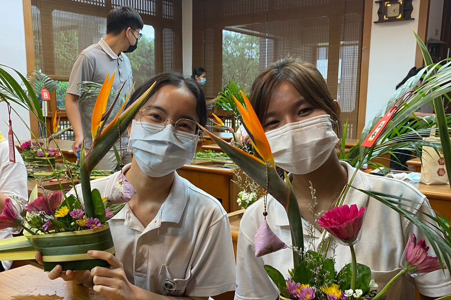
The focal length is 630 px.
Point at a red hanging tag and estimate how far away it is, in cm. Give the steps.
Location: (11, 139)
Opposite edges: (9, 105), (12, 162)
Size in pixels = sqrt((12 - 9)^2 + (162 - 105)^2) = 57 px
Real size: about 12.4 cm
Depth = focal length * real size / size in pixels = 630 * 12.4 / 57 = 137.1 cm
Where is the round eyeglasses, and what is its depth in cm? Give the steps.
Location: (161, 121)
Opposite edges: (137, 116), (201, 133)
Size in pixels = sqrt((201 - 137)^2 + (133 - 116)^2) = 66 px
Real size: about 15.2 cm
Depth = focal length * real size / size in pixels = 630 * 15.2 / 66 = 145.1 cm
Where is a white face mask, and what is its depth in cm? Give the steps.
Location: (303, 145)
Opposite edges: (274, 156), (334, 132)
Size in pixels = sqrt((334 - 274)^2 + (156 - 132)^2) = 65 px
Real size: about 12.7 cm
Depth = focal length * real size / size in pixels = 630 * 12.7 / 65 = 123.1 cm
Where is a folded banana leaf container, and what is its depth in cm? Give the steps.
Location: (72, 248)
Opposite edges: (36, 250), (113, 246)
Size in pixels = sqrt((113 - 36)^2 + (250 - 246)^2) = 77 px
Real size: about 15.1 cm
Depth = focal length * real size / size in pixels = 630 * 15.1 / 77 = 123.5 cm
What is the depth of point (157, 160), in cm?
143.4
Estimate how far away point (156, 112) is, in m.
1.447
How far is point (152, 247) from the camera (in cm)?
143.5
